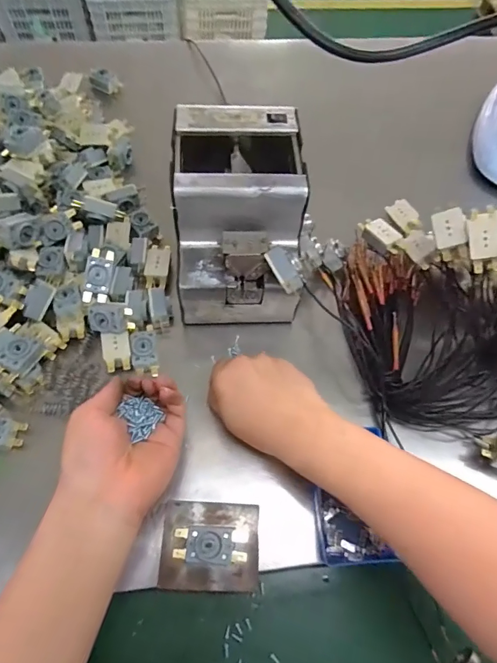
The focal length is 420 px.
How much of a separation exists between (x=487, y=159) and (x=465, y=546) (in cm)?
54.2

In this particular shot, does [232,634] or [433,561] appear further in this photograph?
[232,634]

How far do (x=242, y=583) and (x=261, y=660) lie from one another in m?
0.076

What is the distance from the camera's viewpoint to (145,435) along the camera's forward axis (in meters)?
0.344

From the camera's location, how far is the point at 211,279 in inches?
15.79

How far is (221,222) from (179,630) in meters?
0.362

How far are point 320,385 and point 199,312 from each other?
164 millimetres

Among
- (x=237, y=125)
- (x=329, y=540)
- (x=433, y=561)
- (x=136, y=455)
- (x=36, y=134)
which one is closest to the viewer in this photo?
(x=433, y=561)

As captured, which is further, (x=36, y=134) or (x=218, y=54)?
(x=218, y=54)

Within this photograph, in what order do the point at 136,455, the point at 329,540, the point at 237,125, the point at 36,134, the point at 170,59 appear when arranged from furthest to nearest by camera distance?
the point at 170,59
the point at 36,134
the point at 237,125
the point at 329,540
the point at 136,455

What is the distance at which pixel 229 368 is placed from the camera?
1.216ft

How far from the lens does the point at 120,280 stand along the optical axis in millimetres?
462

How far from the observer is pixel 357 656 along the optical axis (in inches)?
13.96

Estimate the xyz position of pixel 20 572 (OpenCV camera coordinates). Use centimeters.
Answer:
(-14.7, 15.6, 26.9)

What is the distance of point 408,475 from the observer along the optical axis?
28.7 centimetres

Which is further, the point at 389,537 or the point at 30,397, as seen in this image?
the point at 30,397

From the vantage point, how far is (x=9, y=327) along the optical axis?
1.358ft

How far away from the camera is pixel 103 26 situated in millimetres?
1794

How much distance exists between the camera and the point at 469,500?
0.271 m

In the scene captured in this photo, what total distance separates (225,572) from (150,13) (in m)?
2.148

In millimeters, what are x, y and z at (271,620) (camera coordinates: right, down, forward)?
(20, 249, 359)

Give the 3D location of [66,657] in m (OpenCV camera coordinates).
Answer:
(-0.117, 0.209, 0.266)

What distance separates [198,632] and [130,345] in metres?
0.265
